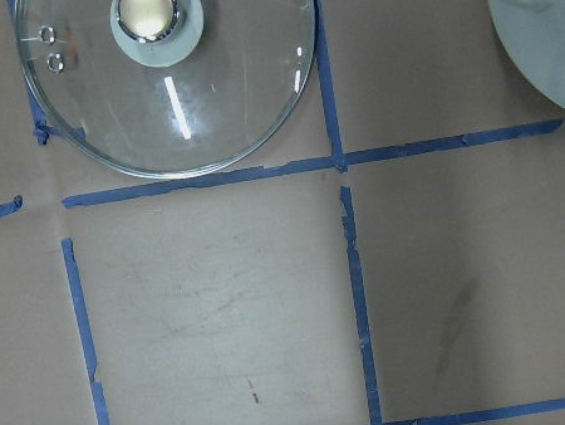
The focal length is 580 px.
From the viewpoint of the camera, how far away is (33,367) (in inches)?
20.30

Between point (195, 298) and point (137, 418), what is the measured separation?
12.3 centimetres

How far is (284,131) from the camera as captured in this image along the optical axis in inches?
19.04

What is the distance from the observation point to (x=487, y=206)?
1.573 feet

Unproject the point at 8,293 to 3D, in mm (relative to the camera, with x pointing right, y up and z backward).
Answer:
(-238, -71, -510)

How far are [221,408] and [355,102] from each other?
0.289 metres

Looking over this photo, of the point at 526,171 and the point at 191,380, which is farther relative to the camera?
the point at 191,380

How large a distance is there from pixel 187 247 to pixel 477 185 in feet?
0.817

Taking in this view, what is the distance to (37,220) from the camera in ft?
1.648

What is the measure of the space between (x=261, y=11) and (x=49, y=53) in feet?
0.579

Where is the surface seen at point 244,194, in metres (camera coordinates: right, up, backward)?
(-0.032, 0.015, -0.490)

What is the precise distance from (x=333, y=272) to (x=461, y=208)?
4.72 inches

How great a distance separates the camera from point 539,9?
35.1 cm

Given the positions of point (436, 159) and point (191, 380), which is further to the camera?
point (191, 380)

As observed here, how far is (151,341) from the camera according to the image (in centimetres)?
50.7

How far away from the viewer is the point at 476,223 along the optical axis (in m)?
0.481

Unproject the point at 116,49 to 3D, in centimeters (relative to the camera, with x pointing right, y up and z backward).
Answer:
(-13.5, 13.2, -48.5)

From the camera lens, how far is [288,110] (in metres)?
0.480

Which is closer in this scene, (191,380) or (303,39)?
(303,39)

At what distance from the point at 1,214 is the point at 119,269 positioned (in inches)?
4.31

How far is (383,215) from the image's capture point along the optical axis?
0.485m
